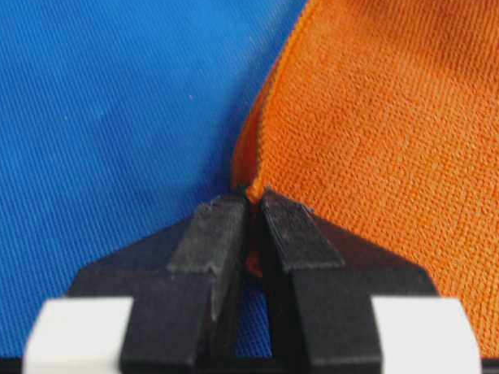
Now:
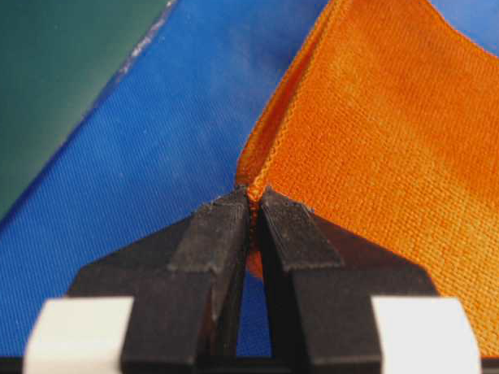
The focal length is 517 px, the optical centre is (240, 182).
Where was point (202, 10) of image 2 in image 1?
out of view
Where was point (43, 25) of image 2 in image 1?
out of view
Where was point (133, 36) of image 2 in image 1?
out of view
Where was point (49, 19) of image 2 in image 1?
out of view
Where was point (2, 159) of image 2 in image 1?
out of view
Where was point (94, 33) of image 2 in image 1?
out of view
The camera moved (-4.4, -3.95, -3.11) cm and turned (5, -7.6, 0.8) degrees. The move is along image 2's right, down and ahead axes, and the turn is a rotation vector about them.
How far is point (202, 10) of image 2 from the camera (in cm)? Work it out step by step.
In image 1: out of view, so can't triangulate
Depth by eye: about 27.7 cm
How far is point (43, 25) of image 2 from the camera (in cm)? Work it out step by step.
In image 1: out of view, so can't triangulate
Depth by eye: about 27.0 cm
